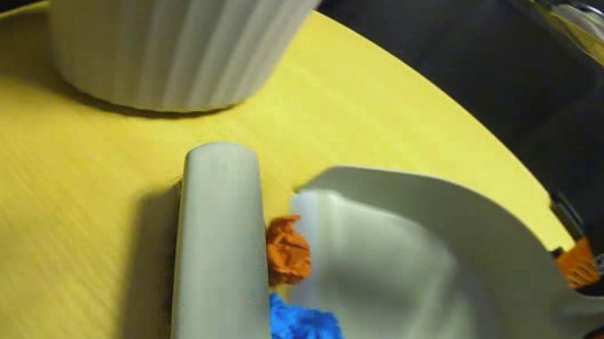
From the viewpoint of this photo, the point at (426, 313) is 18.0 cm away.
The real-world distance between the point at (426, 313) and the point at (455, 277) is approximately 3.2 cm.
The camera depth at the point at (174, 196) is 19.8 cm.
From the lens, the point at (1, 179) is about 15.9 cm away.
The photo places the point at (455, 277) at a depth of 19.6 cm.
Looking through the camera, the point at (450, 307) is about 18.6 cm away.
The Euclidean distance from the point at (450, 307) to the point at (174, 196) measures 17.4 cm.
